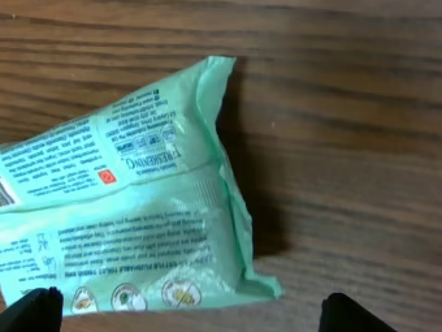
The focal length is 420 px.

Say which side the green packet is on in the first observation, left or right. left
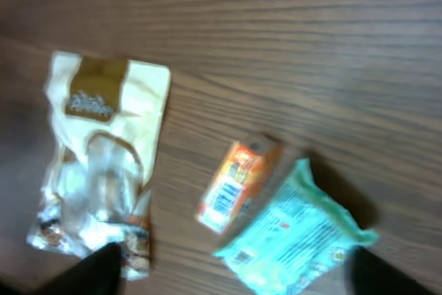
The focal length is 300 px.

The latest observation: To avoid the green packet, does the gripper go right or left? left
